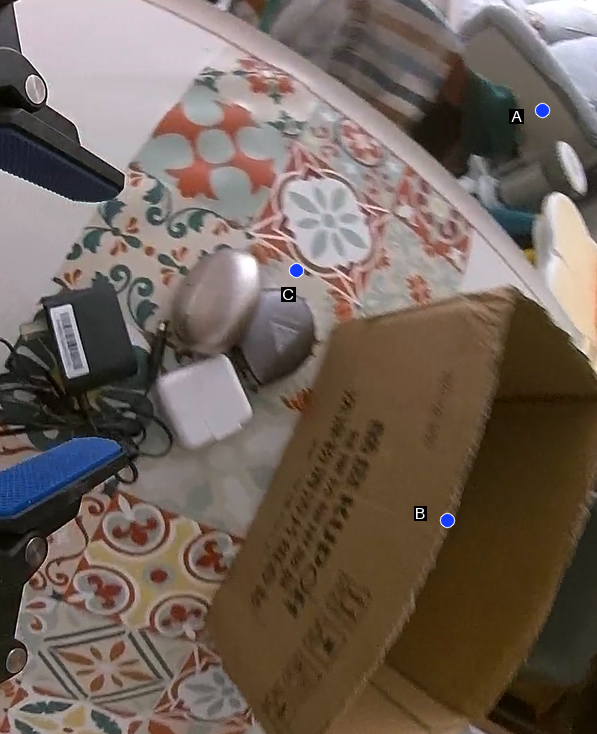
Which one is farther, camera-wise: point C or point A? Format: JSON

{"result": "point A"}

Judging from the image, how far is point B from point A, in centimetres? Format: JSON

{"result_cm": 185.0}

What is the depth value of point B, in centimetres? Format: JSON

{"result_cm": 13.6}

